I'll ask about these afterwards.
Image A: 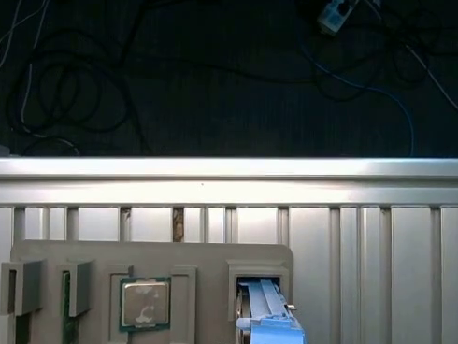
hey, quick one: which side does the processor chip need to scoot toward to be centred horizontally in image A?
Right.
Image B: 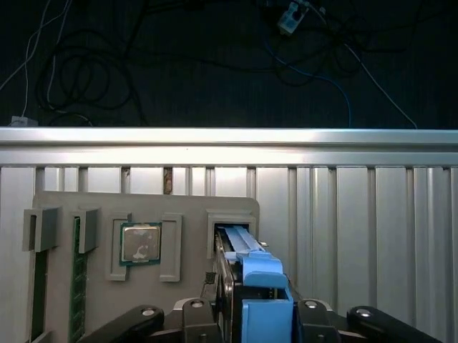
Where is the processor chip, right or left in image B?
Left.
